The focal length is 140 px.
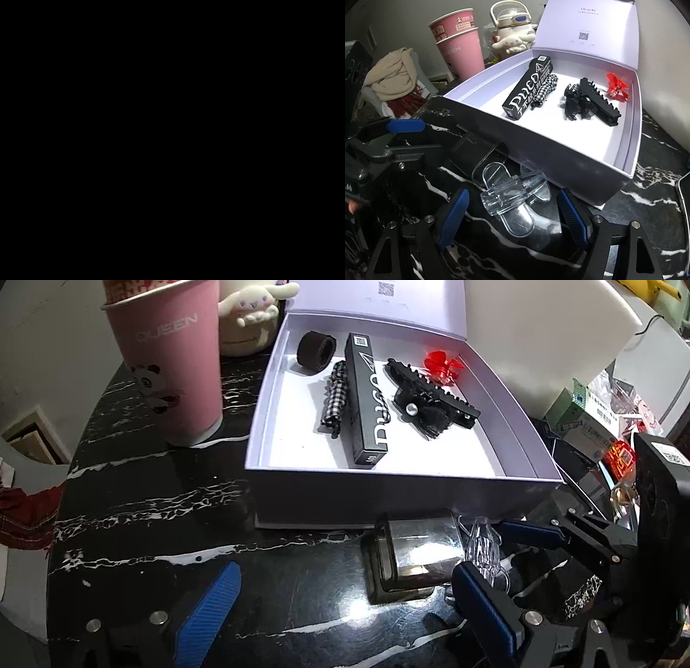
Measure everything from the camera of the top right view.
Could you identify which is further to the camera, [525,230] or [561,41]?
[561,41]

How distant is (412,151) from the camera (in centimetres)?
8.1

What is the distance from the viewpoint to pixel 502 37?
0.269m

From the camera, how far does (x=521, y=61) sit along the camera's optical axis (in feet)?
0.863

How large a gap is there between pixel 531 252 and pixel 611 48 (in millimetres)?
318

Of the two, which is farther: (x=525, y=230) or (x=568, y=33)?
(x=568, y=33)

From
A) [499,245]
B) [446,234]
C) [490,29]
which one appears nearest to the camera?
[446,234]

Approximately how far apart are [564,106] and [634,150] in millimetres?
133

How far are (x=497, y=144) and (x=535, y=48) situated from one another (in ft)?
0.835

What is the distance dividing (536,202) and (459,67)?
0.819ft

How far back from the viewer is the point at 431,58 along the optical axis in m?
0.758

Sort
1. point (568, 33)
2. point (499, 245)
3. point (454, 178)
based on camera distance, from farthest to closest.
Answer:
point (568, 33)
point (454, 178)
point (499, 245)

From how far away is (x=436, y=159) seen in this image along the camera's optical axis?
9.7 cm

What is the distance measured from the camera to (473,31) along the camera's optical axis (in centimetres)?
19.1

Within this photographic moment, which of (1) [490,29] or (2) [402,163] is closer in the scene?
(2) [402,163]

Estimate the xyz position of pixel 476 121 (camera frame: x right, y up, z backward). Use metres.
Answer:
(-0.045, 0.021, -0.151)

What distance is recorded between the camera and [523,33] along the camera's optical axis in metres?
0.257

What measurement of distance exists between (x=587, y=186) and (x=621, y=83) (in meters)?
0.190

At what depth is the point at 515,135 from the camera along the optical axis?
0.379ft

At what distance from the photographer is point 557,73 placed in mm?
277

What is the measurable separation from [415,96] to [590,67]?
907 mm

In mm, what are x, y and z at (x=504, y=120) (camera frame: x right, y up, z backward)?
(-10, 15, -112)

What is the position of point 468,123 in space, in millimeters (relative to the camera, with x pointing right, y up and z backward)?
(-62, 21, -175)
